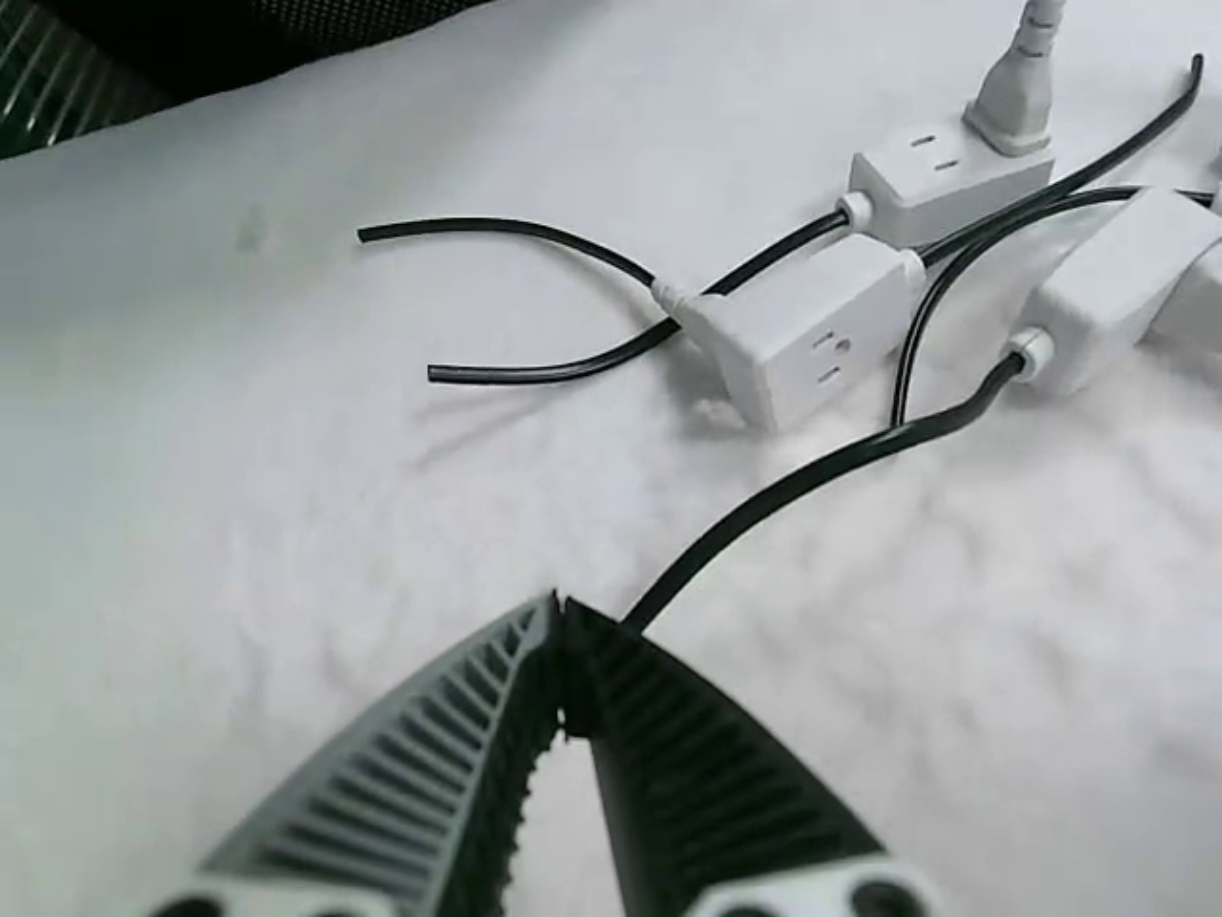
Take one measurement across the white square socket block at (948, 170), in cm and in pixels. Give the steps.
Real size ~ 2.9 cm
Opposite edges: (927, 124), (973, 221)
Apparent size = sqrt((973 - 927)**2 + (221 - 124)**2) = 107 px
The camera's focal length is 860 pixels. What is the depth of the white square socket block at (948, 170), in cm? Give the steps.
Depth = focal length * real size / apparent size = 860 * 2.9 / 107 = 23.3 cm
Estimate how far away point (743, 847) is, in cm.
8.5
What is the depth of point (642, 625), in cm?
19.1
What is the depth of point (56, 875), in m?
0.199
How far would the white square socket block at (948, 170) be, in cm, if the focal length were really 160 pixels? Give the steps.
Depth = focal length * real size / apparent size = 160 * 2.9 / 107 = 4.3 cm
